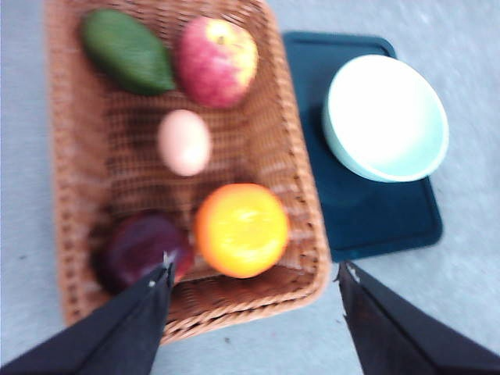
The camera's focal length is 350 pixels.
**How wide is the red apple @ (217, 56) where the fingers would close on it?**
roughly 70 mm

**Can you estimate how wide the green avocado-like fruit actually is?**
roughly 51 mm

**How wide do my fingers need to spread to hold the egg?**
roughly 45 mm

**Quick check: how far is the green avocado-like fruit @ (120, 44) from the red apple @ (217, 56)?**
roughly 78 mm

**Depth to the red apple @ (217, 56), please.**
roughly 293 mm

